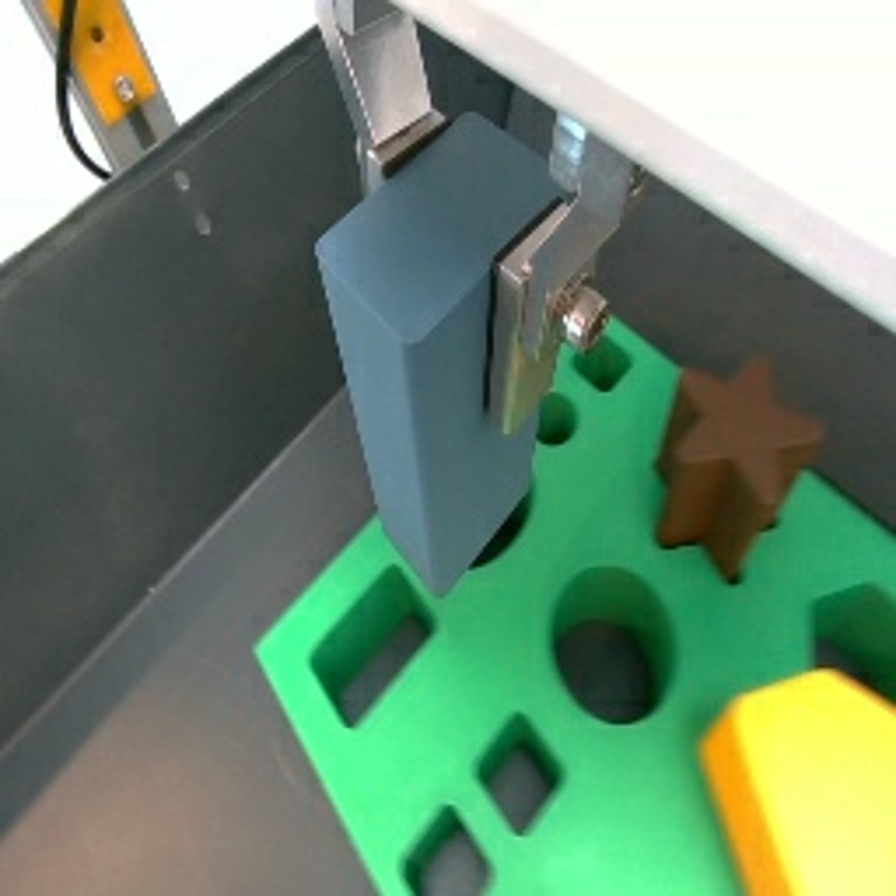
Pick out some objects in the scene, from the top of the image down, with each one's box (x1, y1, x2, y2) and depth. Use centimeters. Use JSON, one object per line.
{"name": "yellow block", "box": [46, 0, 158, 126], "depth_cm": 27.8}
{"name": "green shape sorter board", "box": [259, 322, 896, 896], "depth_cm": 22.7}
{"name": "brown star block", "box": [658, 357, 822, 581], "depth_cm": 20.5}
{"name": "yellow block", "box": [700, 672, 896, 896], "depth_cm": 15.8}

